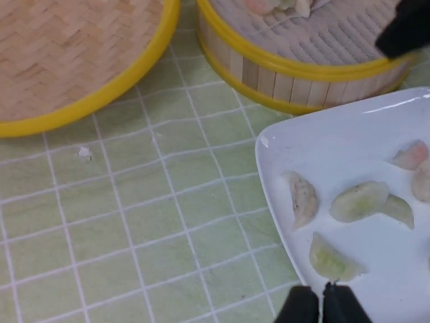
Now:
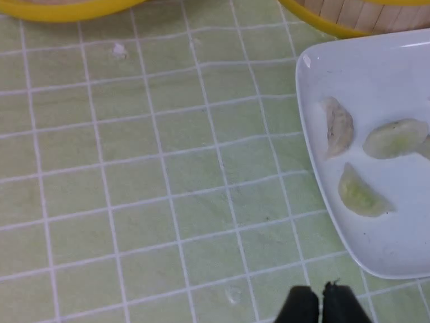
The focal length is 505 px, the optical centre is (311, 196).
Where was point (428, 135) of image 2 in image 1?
[389, 195]
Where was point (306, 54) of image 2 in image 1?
[263, 135]
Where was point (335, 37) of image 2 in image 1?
[290, 115]
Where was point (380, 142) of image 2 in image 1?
[345, 206]
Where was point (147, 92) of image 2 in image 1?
[114, 189]
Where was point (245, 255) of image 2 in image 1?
out of view
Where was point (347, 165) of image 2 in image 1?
[315, 234]
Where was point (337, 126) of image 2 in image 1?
[301, 198]
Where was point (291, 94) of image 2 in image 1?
[254, 172]
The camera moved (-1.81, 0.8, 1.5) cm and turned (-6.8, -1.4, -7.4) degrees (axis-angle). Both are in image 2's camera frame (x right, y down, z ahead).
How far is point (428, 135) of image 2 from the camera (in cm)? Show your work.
Match in image 1: (389, 195)
Lens distortion: small
Corrected for the turn = (389, 195) rotated by (6.8, 1.4, 7.4) degrees = (406, 146)
Disparity in x = 406 − 428 = -22 px
Pixels from centre = 406 − 311 = 95 px
Depth = (focal length × move right − pixels from centre × move ahead) ÷ disparity = (505 × (-1.81) − 95 × 1.5) ÷ (-22) = (-914.05 − 142.5) ÷ (-22) = -1056.55 ÷ (-22) = 48.0 cm
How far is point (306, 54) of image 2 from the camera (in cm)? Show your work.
Match in image 1: (263, 135)
Lens distortion: small
Corrected for the turn = (263, 135) rotated by (6.8, 1.4, 7.4) degrees = (287, 68)
Disparity in x = 287 − 306 = -19 px
Pixels from centre = 287 − 311 = -24 px
Depth = (focal length × move right − pixels from centre × move ahead) ÷ disparity = (505 × (-1.81) − (-24) × 1.5) ÷ (-19) = (-914.05 − (-36)) ÷ (-19) = -878.05 ÷ (-19) = 46.2 cm
